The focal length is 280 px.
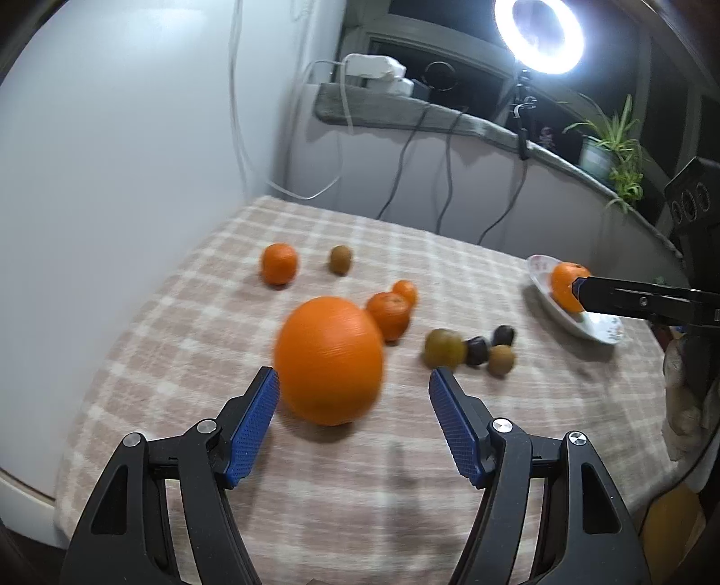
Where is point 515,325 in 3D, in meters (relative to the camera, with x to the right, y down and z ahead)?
(0.171, 0.028, 0.259)

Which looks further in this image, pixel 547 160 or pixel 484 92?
pixel 484 92

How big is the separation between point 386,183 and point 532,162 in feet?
1.048

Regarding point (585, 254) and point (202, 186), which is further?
point (585, 254)

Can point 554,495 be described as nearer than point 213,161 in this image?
Yes

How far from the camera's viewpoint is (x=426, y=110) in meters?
0.408

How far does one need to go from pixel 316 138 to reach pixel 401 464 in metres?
0.534

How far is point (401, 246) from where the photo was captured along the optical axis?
0.335 meters

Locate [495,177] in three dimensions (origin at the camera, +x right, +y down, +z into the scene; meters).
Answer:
(0.287, -0.250, 0.474)

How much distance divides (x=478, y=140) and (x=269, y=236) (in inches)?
16.89

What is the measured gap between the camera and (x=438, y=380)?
106 millimetres

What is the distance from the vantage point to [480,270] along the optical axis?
33.2 cm

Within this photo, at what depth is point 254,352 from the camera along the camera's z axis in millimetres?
183

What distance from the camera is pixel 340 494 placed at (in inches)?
4.71

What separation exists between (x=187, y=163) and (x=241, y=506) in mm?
280

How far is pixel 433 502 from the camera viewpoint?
0.121 m

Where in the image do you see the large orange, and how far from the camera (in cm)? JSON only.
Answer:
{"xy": [328, 360], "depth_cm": 12.5}

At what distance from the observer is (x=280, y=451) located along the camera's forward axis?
13.4 cm
